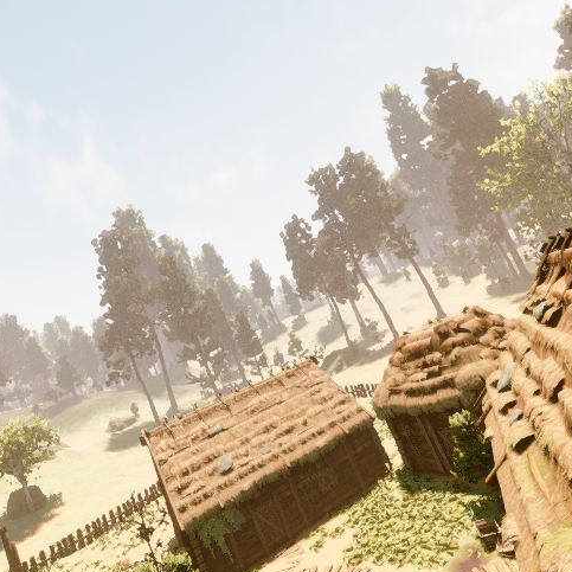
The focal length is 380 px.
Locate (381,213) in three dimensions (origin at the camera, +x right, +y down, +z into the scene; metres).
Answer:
(17.00, -12.90, 70.12)

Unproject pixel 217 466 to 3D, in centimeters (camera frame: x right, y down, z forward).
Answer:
(-380, 982, 2018)

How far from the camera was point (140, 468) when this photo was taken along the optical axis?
46511 mm

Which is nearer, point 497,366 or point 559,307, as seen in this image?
point 559,307

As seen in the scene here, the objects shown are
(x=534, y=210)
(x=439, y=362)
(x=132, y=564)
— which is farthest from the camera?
(x=534, y=210)

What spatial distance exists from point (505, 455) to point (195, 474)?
51.5 feet

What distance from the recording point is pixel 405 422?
1931 cm

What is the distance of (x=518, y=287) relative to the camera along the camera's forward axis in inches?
2743

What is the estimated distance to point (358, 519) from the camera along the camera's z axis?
18011 mm

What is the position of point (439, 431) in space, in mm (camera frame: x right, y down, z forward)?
(7085, 6817, 18042)

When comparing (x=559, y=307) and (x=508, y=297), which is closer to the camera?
(x=559, y=307)

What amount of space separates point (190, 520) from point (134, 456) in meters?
40.4

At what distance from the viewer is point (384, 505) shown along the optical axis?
59.4 feet

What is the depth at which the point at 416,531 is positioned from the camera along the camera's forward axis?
14.9 meters

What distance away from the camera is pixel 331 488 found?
70.2ft

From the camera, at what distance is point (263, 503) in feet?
65.3

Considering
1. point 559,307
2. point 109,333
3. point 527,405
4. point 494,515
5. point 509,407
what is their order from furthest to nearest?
point 109,333, point 494,515, point 509,407, point 559,307, point 527,405

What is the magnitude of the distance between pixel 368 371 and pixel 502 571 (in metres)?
43.1

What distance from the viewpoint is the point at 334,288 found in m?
70.0

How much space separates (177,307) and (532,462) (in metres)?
72.0

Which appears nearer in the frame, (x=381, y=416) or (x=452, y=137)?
(x=381, y=416)

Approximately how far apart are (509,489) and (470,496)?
8.75m

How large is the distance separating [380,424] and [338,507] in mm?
12529
